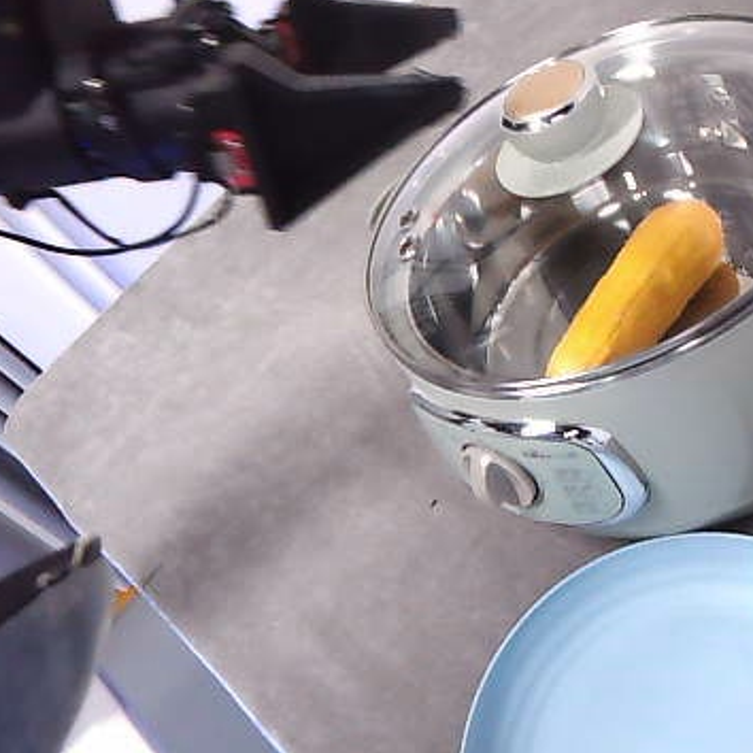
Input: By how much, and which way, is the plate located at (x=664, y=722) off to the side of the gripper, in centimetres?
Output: 1.9 centimetres to the right
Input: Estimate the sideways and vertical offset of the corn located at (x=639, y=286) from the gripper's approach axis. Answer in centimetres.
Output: 9.5 centimetres to the right; 5.6 centimetres down
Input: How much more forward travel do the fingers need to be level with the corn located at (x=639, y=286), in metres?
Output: 0.341 metres
